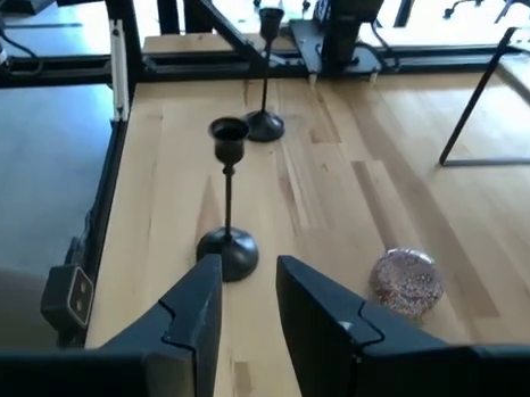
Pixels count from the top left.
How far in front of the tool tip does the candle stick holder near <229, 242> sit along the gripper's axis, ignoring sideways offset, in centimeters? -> Measured along the approach axis, the fingertips are short of the candle stick holder near <229, 242> by 25.3 cm.
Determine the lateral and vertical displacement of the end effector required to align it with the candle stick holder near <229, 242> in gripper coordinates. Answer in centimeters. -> Aligning the claw with the candle stick holder near <229, 242> in gripper coordinates takes 0.1 cm left and 11.9 cm down.
